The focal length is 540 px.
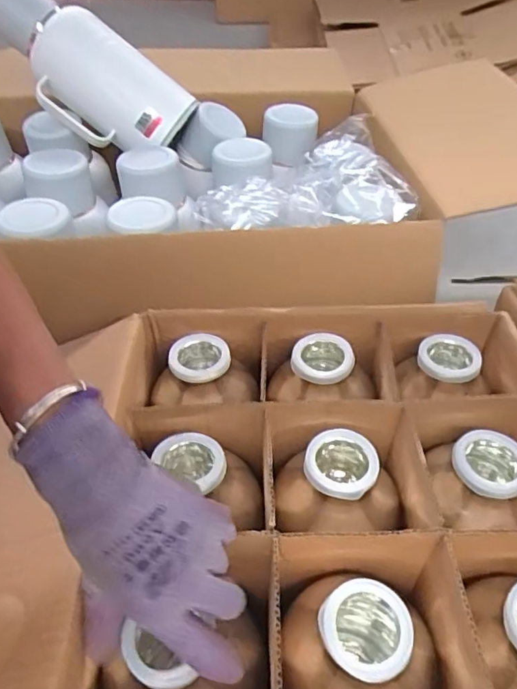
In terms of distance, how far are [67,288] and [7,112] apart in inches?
17.53

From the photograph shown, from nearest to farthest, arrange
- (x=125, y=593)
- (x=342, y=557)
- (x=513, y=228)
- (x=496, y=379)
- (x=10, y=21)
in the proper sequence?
(x=125, y=593) < (x=342, y=557) < (x=496, y=379) < (x=10, y=21) < (x=513, y=228)

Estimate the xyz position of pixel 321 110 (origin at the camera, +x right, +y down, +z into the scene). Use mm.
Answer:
(107, -397, 903)

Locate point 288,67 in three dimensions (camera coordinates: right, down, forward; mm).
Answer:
(59, -553, 1061)

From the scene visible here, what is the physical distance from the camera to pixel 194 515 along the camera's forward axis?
1.065ft

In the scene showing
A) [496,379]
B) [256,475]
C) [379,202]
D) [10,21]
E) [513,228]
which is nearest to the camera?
[256,475]

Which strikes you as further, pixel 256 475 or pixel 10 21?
pixel 10 21

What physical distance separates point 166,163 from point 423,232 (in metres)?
0.355

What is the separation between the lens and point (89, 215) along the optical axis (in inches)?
29.32

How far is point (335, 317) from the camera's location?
1.776 ft

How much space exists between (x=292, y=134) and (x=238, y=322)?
0.397 metres

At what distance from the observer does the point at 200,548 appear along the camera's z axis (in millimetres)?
323

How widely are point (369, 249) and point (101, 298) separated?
12.35 inches

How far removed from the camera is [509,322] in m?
0.529

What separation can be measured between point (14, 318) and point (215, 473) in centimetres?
19.0

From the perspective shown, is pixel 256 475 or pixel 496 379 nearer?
pixel 256 475

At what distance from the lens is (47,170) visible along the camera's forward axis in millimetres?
695

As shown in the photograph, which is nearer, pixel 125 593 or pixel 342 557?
pixel 125 593

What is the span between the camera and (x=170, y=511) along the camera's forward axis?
1.039 ft

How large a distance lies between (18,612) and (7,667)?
0.033 metres

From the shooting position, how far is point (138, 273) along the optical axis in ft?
1.968

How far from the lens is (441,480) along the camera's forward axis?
45.8cm

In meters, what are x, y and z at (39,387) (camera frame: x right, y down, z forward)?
(-0.129, 0.025, 0.316)
